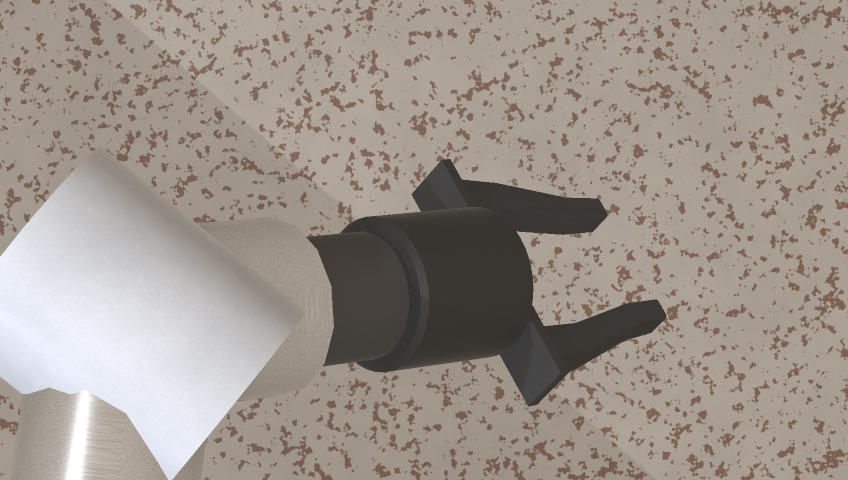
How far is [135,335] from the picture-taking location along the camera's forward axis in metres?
0.99

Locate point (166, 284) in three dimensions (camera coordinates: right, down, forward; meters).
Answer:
(-0.090, 0.016, 0.992)

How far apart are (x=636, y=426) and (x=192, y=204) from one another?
0.37m

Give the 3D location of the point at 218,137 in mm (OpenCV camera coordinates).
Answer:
(-153, -77, 2120)

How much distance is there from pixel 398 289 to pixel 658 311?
0.15 meters

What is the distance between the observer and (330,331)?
1052 millimetres

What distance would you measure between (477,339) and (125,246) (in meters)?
0.18

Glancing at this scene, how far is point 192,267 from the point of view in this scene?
3.283 feet

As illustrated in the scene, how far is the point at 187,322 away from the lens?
3.247 ft

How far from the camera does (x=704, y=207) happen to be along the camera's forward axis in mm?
2125

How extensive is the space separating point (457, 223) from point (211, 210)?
101.8 centimetres

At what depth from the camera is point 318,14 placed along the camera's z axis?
83.32 inches

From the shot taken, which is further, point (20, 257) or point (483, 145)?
point (483, 145)

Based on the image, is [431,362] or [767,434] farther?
[767,434]

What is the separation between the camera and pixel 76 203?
0.99 metres

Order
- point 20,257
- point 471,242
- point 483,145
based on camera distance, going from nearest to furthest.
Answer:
1. point 20,257
2. point 471,242
3. point 483,145

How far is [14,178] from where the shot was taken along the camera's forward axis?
212.1cm

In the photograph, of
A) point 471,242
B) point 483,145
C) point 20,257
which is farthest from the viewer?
point 483,145

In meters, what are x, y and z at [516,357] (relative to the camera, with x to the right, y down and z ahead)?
(0.037, 0.047, 1.141)

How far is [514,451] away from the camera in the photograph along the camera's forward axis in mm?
2132

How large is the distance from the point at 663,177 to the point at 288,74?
0.953 ft

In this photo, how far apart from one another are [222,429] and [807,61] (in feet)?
1.70

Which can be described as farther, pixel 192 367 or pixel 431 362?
pixel 431 362
